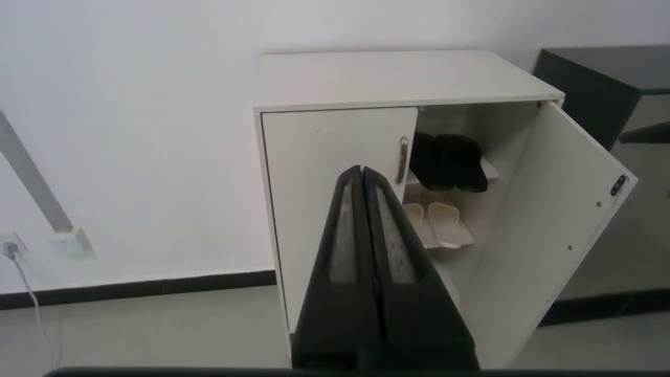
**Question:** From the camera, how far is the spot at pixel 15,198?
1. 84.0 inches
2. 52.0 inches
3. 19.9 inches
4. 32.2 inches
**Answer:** 4

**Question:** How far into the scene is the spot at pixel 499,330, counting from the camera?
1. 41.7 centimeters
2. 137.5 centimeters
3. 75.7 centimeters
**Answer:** 3

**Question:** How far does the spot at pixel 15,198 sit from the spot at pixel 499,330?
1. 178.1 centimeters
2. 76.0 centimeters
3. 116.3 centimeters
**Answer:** 3

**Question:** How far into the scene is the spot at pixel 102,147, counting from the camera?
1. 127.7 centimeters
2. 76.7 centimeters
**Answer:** 2

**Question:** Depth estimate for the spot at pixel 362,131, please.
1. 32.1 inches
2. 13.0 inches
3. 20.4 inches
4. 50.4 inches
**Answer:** 3

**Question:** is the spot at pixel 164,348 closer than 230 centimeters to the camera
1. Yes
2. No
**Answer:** 1

